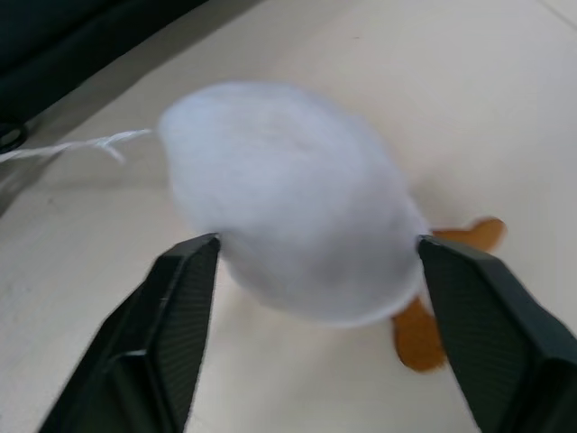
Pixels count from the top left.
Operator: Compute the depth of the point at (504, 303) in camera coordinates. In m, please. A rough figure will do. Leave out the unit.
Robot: 0.06
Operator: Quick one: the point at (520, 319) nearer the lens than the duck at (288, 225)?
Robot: Yes.
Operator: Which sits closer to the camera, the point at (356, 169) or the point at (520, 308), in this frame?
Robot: point at (520, 308)
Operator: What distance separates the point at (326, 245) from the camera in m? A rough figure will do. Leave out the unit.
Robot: 0.09
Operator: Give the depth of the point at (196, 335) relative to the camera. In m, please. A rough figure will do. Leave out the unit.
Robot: 0.08
